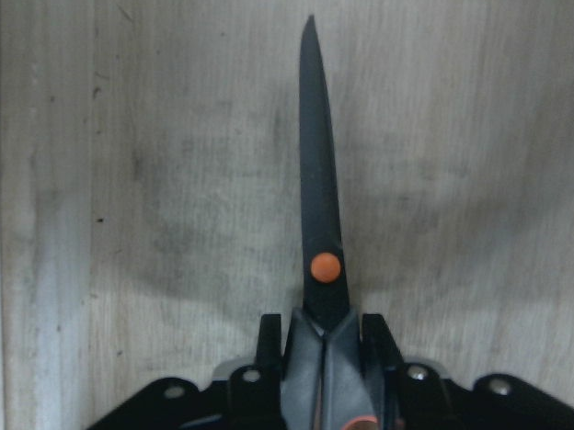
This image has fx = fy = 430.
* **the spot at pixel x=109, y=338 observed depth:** 15.7 cm
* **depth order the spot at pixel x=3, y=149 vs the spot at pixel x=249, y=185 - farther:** the spot at pixel x=249, y=185
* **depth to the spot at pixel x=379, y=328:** 14.4 cm
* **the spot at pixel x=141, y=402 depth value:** 10.2 cm
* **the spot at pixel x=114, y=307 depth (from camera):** 15.6 cm
